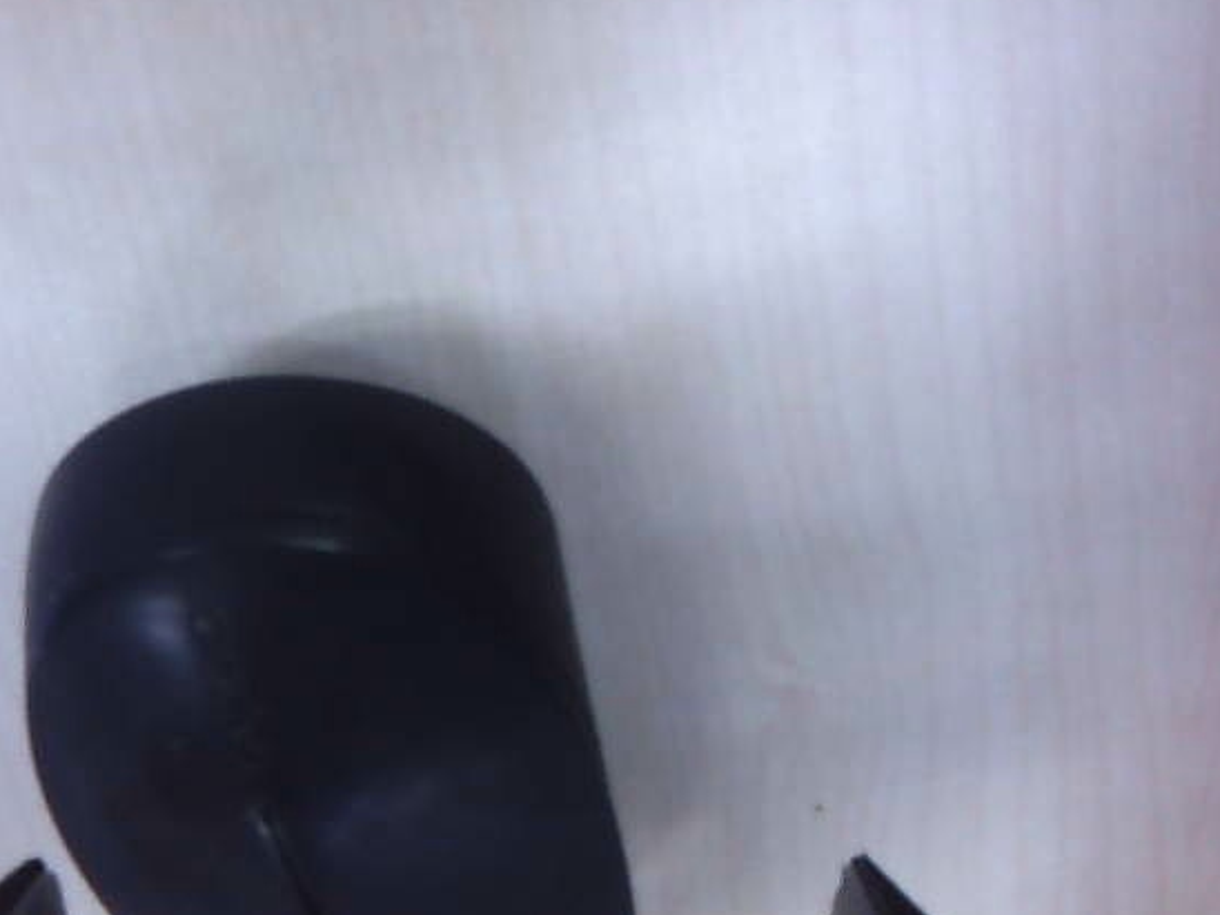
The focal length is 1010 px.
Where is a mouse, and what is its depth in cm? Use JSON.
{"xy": [319, 697], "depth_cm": 9.8}
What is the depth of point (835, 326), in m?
0.116
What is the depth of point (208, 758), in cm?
9.9
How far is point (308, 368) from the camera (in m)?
0.121
